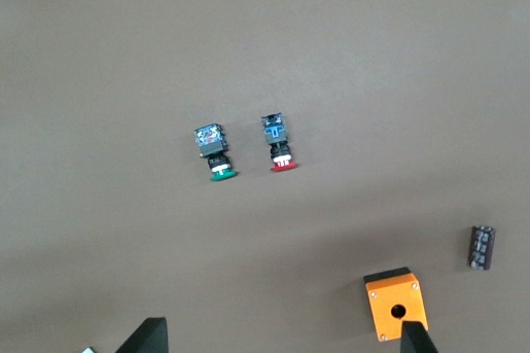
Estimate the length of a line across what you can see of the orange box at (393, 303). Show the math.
Physical size ~ 7.4 cm
Endpoints: (370, 309), (422, 298)
Size in the image = sqrt((422 - 370)**2 + (309 - 298)**2) = 53 px
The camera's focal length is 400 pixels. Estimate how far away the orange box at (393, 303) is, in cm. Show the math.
Distance from the camera = focal length * physical size / size in the image = 400 * 7.4 / 53 = 55.8 cm
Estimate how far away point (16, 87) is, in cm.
58.6
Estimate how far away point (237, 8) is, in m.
0.570
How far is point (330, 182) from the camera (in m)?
0.601
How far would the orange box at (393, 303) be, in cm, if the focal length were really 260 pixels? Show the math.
Distance from the camera = focal length * physical size / size in the image = 260 * 7.4 / 53 = 36.3 cm
